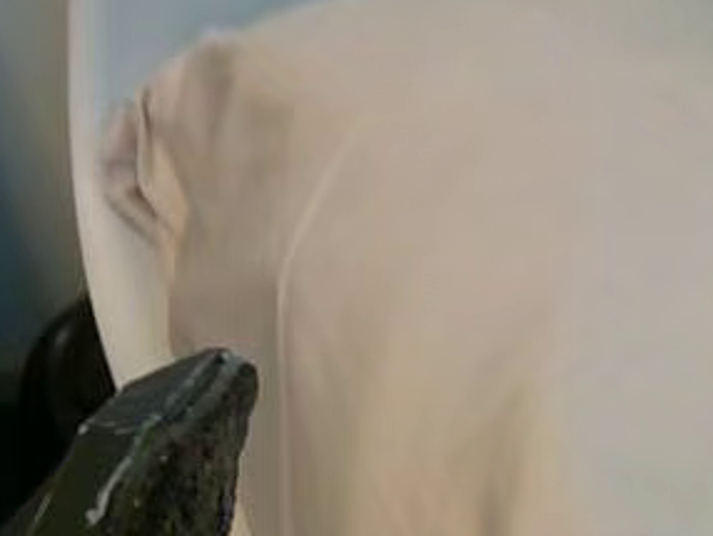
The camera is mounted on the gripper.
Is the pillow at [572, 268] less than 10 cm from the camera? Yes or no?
no
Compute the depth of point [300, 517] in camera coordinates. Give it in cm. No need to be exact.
approximately 29 cm
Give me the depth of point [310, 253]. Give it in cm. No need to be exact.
approximately 31 cm
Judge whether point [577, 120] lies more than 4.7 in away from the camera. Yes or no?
yes
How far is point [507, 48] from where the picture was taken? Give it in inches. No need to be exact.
approximately 14 in
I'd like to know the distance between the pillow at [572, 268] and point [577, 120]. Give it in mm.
approximately 62 mm
